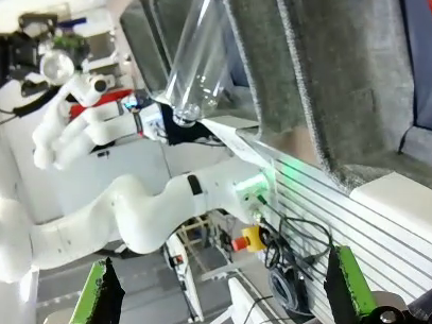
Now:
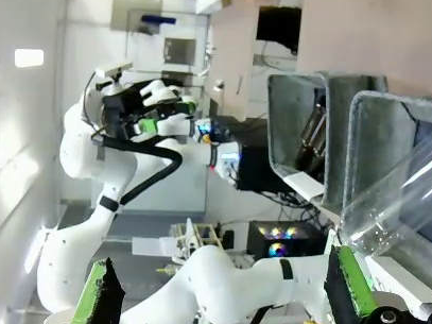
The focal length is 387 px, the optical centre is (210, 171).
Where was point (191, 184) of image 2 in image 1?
[151, 166]
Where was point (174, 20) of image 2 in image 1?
[85, 19]
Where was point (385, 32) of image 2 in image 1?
out of view
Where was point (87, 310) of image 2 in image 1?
on the gripper
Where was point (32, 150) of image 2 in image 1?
out of view
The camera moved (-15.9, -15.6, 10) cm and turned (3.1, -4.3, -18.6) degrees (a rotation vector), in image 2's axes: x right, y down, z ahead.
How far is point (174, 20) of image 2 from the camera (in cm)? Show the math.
Same point in image 1: (85, 19)
Lens distortion: too large to triangulate
Depth ≈ 531.0 cm
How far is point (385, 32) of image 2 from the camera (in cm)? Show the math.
Same point in image 1: out of view, so can't triangulate
Depth ≈ 57.9 cm
